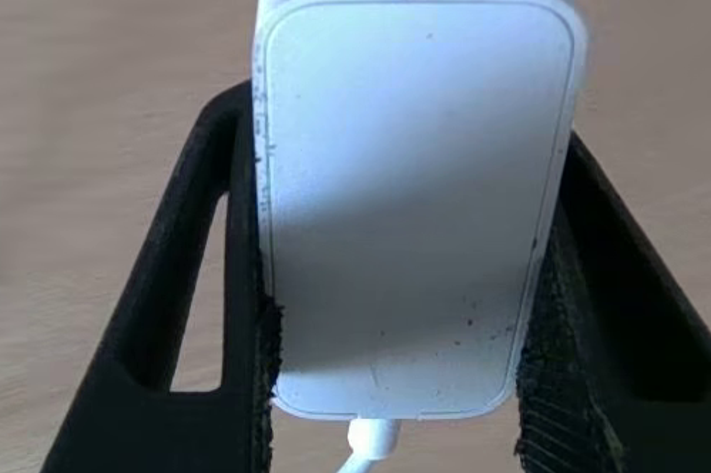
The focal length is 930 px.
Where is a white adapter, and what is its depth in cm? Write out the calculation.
Pixel: (418, 57)
Opposite edges: (254, 120), (570, 120)
Apparent size = 570 - 254 = 316 px
Actual size ≈ 3.0 cm
Distance = focal length · actual size / apparent size = 930 · 3.0 / 316 = 8.8 cm
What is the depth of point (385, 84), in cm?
8.4
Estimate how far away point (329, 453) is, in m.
0.232
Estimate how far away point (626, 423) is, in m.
0.075
